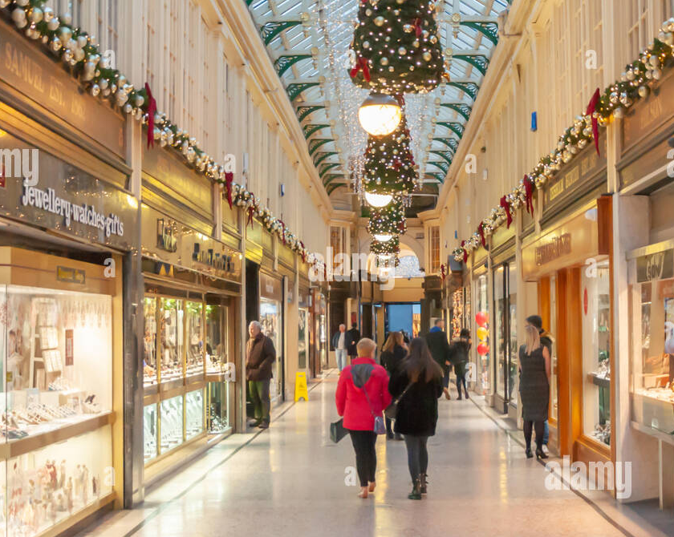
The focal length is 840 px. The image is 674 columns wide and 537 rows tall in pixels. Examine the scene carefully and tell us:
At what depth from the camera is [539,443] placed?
964 cm

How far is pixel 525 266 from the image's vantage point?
40.5 feet

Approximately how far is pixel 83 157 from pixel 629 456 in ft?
16.8

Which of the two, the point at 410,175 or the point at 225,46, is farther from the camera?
the point at 410,175

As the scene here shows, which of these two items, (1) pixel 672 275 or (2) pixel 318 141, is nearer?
(1) pixel 672 275

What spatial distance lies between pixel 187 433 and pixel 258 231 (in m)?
5.22

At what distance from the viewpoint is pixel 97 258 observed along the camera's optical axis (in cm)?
703

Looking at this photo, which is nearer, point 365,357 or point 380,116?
point 365,357

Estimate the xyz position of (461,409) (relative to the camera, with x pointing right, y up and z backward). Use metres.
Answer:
(2.36, -2.68, -15.78)

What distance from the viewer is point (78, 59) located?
573cm

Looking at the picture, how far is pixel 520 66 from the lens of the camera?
1332cm

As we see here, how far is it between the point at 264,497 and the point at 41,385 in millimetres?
2505

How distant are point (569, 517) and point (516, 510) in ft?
1.51

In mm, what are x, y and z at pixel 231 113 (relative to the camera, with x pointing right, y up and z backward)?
(-1567, 2303, -12654)

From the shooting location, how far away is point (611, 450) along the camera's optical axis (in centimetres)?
752

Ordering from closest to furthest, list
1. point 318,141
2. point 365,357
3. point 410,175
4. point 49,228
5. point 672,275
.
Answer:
1. point 49,228
2. point 672,275
3. point 365,357
4. point 410,175
5. point 318,141

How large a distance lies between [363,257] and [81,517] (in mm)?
29677

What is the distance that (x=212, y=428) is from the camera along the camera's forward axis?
1176cm

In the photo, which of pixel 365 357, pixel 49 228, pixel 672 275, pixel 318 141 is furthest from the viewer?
pixel 318 141

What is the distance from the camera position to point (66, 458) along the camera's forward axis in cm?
612

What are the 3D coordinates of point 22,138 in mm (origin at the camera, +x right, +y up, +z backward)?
(-1847, 762, -5006)

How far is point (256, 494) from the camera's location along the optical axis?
7.62 meters

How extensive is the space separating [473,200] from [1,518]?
1731 cm
